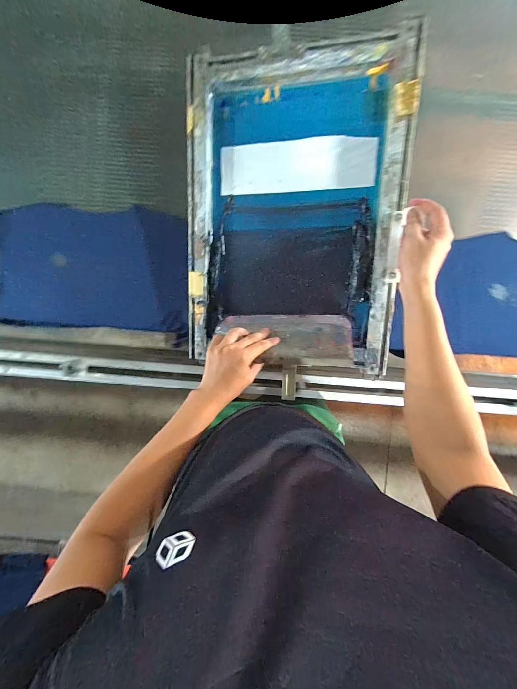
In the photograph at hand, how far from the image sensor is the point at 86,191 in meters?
0.657

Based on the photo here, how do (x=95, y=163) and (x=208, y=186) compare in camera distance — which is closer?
(x=208, y=186)

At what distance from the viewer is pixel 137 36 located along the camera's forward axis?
58.9 cm

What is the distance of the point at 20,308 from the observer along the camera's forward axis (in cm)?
68.8

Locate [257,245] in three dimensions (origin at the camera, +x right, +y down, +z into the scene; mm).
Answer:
(-2, -201, 570)

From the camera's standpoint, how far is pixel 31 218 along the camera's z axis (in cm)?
64.8

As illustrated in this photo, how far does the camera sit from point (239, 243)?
576 mm

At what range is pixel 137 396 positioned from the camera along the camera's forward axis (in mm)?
1522

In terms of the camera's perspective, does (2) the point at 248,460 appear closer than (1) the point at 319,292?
Yes

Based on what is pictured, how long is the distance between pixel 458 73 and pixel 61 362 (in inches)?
45.73

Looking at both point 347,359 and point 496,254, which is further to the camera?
point 496,254

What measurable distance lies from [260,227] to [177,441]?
426 millimetres

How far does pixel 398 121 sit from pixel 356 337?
1.209 ft

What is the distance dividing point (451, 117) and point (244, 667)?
1094mm

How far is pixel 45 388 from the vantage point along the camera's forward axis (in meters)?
1.567

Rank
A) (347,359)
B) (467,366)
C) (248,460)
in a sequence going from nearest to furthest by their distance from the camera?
(248,460) < (347,359) < (467,366)

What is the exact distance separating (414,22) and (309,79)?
17.1 cm

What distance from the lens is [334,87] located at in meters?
0.500

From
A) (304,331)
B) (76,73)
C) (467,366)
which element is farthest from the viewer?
(467,366)

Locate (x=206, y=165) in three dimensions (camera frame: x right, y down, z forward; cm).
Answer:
(-10.1, -34.6, 54.3)

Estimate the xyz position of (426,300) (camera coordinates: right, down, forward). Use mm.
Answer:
(239, -63, 400)

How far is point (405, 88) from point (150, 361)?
0.707 m

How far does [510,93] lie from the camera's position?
642 millimetres
